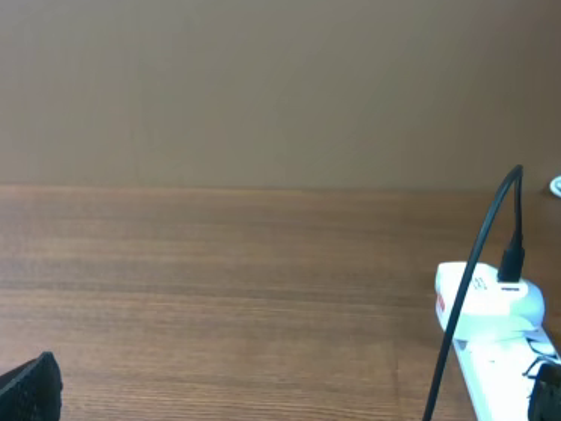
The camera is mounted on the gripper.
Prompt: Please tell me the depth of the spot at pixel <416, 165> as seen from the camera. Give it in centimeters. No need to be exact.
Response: 62 centimeters

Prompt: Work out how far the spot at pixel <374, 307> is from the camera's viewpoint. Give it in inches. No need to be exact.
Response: 16 inches

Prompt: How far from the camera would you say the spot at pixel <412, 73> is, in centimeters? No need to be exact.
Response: 57 centimeters

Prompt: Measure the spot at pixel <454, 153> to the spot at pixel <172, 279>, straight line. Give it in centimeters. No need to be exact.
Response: 38 centimeters

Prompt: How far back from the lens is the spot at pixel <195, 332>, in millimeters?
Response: 391 millimeters

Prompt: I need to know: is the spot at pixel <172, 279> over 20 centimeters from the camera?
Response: Yes

